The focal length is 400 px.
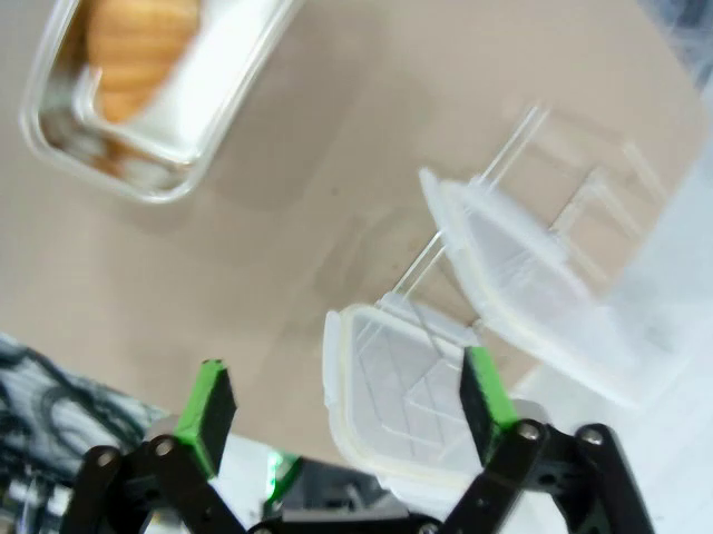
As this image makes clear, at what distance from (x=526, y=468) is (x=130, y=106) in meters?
0.281

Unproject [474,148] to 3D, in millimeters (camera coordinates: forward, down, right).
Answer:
(289, -95, 86)

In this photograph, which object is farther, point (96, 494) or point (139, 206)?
point (139, 206)

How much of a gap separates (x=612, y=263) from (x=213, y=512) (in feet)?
1.331

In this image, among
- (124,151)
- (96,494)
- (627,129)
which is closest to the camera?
(96,494)

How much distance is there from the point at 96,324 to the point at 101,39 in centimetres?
24.9

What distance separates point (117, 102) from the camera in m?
0.218

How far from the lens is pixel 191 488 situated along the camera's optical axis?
0.252 ft

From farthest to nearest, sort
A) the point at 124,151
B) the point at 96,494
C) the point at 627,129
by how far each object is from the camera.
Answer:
the point at 627,129
the point at 124,151
the point at 96,494

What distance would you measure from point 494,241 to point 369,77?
0.524 feet

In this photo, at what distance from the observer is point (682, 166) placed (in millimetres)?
318

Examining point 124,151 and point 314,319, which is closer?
point 124,151

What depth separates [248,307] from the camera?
326 millimetres

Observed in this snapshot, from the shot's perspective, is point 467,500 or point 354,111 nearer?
point 467,500

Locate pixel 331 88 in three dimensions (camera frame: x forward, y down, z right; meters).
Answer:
(0.258, -0.128, -0.020)

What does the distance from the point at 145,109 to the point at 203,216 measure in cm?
9.3

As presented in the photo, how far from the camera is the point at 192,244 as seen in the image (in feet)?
0.971

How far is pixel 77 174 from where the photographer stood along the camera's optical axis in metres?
0.259

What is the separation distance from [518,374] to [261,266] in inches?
11.25

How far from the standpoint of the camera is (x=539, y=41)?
255 millimetres

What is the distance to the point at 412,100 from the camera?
10.58 inches

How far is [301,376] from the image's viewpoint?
36.5 cm

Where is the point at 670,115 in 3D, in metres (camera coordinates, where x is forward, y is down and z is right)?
(0.291, -0.156, 0.302)
